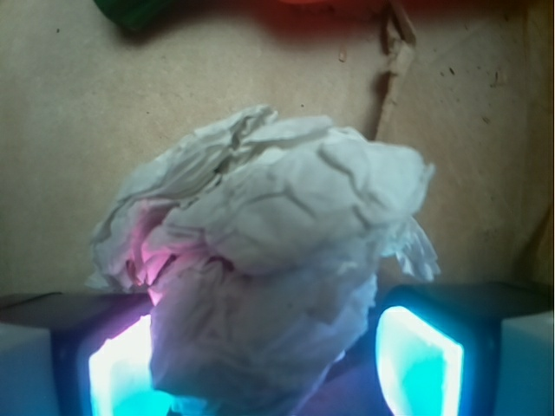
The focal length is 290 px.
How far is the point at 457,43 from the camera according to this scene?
3.52 inches

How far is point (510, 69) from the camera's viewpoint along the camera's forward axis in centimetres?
9.0

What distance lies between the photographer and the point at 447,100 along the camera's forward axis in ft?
0.293

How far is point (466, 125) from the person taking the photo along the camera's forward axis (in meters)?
0.090

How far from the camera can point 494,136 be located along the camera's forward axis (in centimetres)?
9.0

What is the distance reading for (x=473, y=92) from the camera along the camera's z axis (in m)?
0.090
